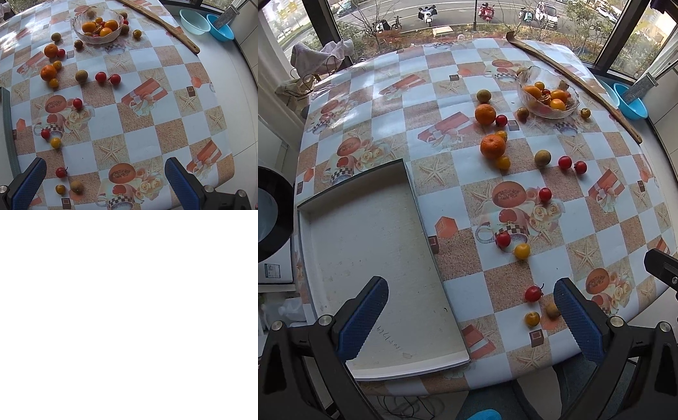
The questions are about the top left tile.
What's the camera depth reading for the counter at pixel (154, 104)? Report lengths in cm. Roughly is fine. 30
Who's farther from the camera here, point (80, 57) or point (130, 9)? point (130, 9)
Is point (87, 174) nearer the camera than point (56, 46), or is it the reverse? point (87, 174)
How far is the counter at pixel (154, 104) located from point (90, 149)? Report lengths in cm. Roughly is fine. 16
What's the 3D distance point (130, 9) to point (56, 46)? Report lengths in cm. Roughly is fine. 27
From the camera's point of view, is point (90, 149) more than 60 cm away? Yes or no? no
How much distance separates the camera from point (141, 151)? Report lengths in cm. Roughly is fine. 27
how far away is point (50, 95) from the camera in this shot
Report lengths in cm. Roughly is fine. 28
